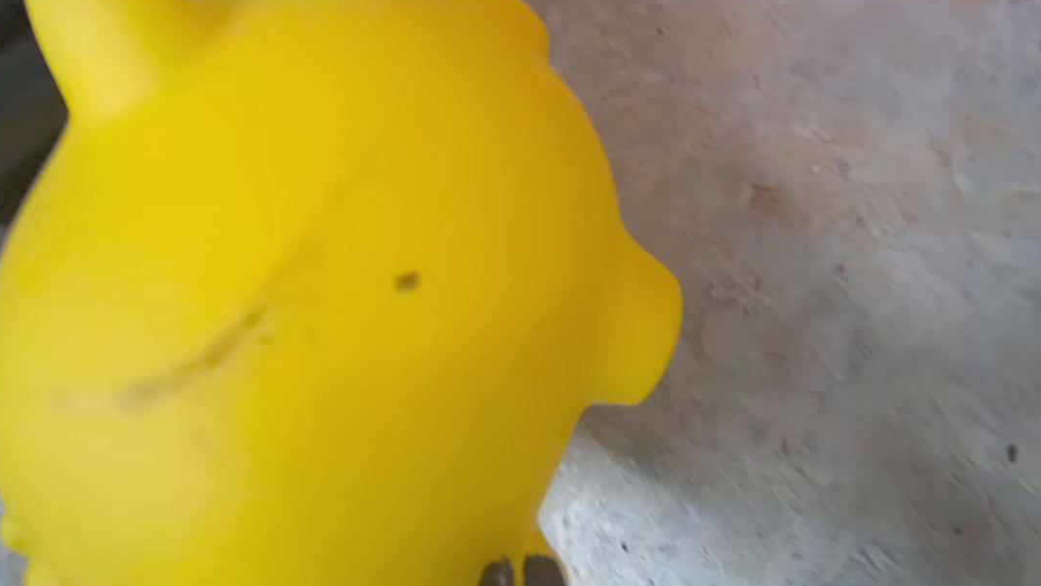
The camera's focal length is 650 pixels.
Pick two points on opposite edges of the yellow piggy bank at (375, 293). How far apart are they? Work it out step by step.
Real size ≈ 10.4 cm
Edge pixels: (2, 257), (678, 324)
Size in pixels = √((678 − 2)² + (324 − 257)²) = 679 px
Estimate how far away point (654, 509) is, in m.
0.16
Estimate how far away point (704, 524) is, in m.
0.15
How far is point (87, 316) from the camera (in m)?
0.08
